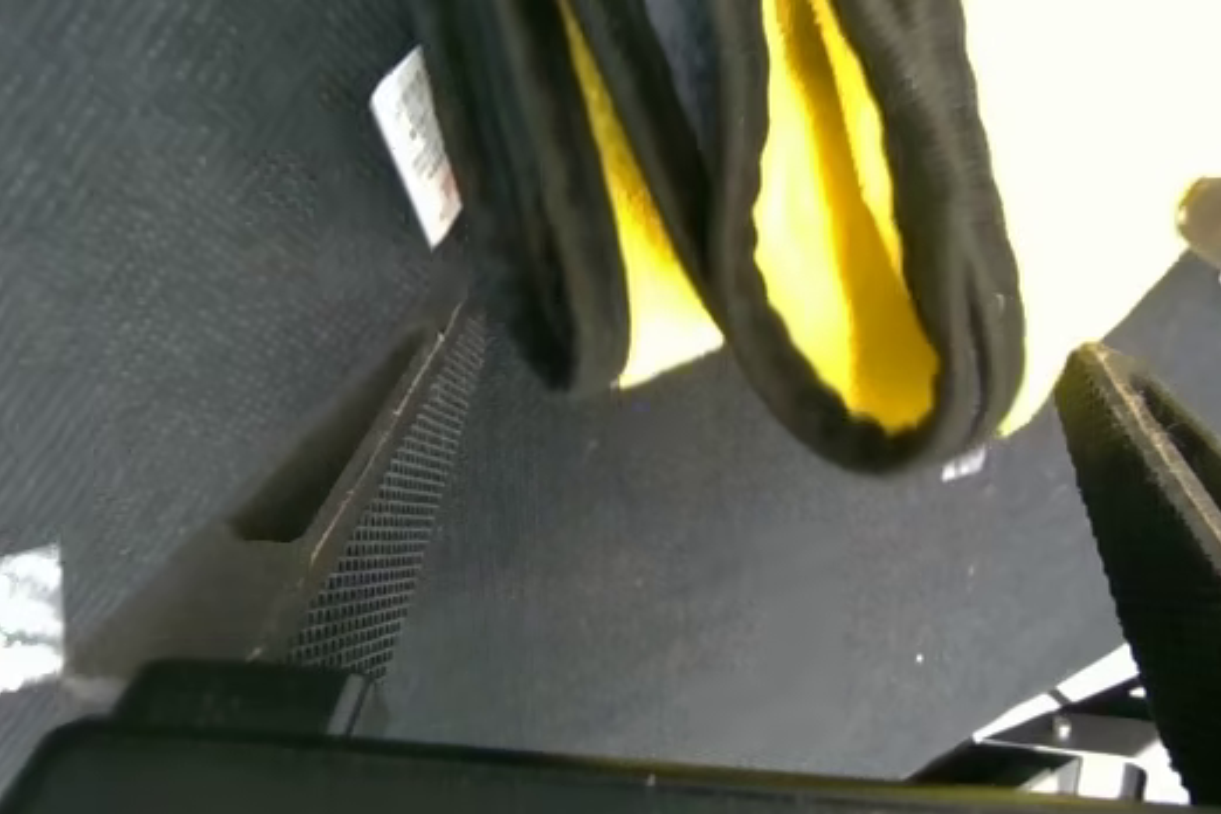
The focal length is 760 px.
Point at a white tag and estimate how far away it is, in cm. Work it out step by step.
Location: (419, 141)
Endpoints: (394, 68), (437, 243)
Size in pixels = √((437 - 394)² + (243 - 68)²) = 180 px
Actual size ≈ 2.6 cm
Distance from the camera = focal length × actual size / size in pixels = 760 × 2.6 / 180 = 11.0 cm
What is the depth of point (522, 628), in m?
0.17
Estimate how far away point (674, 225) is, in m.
0.10
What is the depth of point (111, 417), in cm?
11.3
